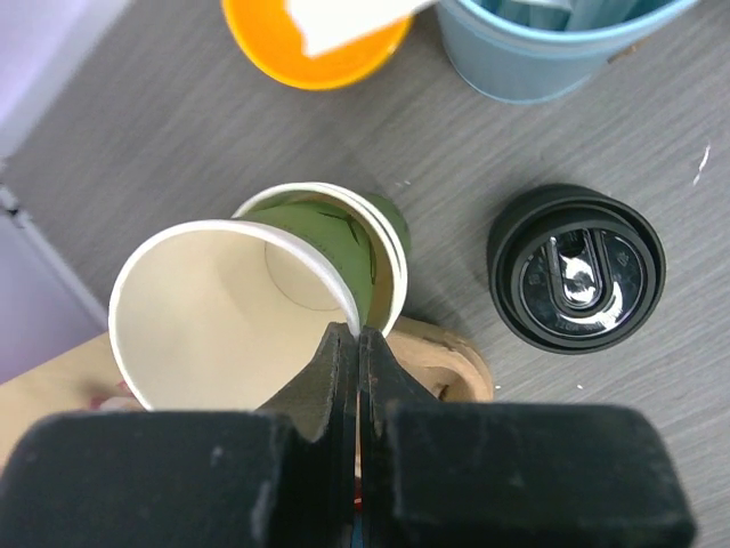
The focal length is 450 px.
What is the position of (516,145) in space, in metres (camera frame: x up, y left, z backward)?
(0.083, -0.095, -0.284)

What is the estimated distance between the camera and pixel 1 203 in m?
0.43

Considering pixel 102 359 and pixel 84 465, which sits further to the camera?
pixel 102 359

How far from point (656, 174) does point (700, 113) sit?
3.9cm

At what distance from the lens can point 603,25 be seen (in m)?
0.20

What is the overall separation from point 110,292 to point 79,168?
108mm

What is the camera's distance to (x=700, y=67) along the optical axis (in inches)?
9.86

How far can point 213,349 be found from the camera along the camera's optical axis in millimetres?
178

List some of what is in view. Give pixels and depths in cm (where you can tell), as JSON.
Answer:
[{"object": "green paper cup", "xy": [217, 308], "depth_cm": 18.4}, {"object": "nested cup", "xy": [391, 228]}, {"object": "black lids", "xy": [576, 267], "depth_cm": 22.9}]

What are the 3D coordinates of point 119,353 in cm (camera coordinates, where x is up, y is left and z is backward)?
(-2.5, 8.1, -14.6)

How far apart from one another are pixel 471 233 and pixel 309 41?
0.727 ft

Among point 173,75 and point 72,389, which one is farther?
point 173,75

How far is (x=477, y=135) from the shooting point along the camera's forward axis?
0.29 metres

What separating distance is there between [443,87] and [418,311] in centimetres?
15.3

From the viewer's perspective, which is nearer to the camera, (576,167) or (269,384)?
(269,384)

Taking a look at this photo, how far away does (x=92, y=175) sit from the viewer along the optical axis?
366mm

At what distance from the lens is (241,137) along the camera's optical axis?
1.072 ft

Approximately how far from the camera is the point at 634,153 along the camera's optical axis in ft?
0.88
